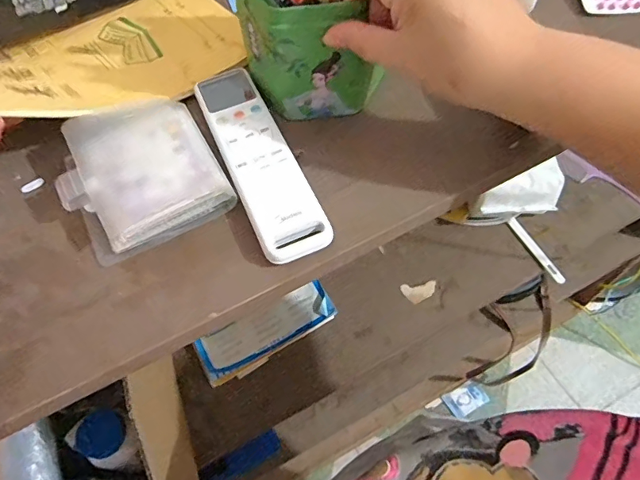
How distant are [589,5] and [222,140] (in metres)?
0.335

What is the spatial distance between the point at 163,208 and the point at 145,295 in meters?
0.057

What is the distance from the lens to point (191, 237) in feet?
1.019

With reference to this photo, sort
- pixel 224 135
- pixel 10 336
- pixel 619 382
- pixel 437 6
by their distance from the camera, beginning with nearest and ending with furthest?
pixel 437 6, pixel 10 336, pixel 224 135, pixel 619 382

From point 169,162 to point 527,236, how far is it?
21.77 inches

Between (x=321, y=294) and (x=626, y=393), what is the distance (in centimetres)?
122.9

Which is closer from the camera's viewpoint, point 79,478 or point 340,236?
point 340,236

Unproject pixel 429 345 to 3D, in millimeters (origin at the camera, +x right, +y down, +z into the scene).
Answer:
(222, 215, 955)

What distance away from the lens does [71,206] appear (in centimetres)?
29.8

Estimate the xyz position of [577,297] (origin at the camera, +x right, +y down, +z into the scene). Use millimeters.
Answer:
(760, 171, 1400)

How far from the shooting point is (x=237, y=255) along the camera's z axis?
30.3 cm

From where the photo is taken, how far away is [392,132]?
35.0 centimetres

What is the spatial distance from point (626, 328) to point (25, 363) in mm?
1640

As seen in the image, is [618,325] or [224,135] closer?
[224,135]

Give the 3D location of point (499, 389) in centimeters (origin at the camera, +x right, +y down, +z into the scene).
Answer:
(52.3, 43.5, 137.2)

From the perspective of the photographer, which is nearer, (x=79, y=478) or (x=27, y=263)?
(x=27, y=263)

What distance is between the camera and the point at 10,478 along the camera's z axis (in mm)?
463

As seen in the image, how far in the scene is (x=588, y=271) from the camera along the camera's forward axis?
104.2cm

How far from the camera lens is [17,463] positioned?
1.522ft

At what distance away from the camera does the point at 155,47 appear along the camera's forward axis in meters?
0.400

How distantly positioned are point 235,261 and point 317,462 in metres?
1.138

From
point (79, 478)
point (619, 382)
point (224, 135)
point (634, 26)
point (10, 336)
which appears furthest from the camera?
point (619, 382)

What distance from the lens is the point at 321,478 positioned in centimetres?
130.1
